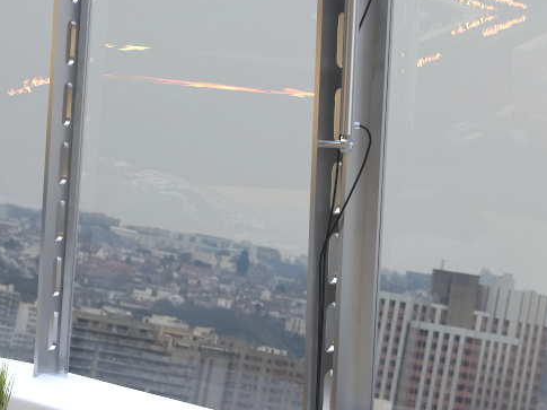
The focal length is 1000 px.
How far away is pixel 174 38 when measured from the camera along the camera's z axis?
4.69 meters

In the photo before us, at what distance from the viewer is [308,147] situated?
4370mm

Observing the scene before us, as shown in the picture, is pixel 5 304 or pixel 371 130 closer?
pixel 371 130

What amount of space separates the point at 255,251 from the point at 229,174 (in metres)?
0.37

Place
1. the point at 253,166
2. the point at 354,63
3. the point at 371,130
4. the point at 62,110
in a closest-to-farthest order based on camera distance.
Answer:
the point at 354,63
the point at 371,130
the point at 253,166
the point at 62,110

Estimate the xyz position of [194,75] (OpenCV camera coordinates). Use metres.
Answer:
(-0.37, -0.60, 4.65)

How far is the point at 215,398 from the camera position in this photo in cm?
478

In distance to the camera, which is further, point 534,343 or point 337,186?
point 337,186

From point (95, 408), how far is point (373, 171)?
172 cm

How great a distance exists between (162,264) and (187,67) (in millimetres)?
961

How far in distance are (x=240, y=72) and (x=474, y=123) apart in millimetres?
1107

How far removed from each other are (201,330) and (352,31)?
5.51ft

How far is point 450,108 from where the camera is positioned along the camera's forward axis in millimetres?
4018

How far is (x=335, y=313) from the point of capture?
411 centimetres

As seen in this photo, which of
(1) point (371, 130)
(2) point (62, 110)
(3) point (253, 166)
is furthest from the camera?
(2) point (62, 110)

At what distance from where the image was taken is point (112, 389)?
16.3 feet

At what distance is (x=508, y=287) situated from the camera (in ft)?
13.0

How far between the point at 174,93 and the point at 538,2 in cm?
172

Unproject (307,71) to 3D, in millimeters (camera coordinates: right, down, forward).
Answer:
(141, -566, 4336)

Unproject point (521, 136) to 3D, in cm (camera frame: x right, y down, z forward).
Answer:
(93, -26, 388)

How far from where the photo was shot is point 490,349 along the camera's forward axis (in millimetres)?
4025

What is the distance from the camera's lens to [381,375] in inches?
169

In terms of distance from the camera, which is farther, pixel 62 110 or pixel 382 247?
pixel 62 110
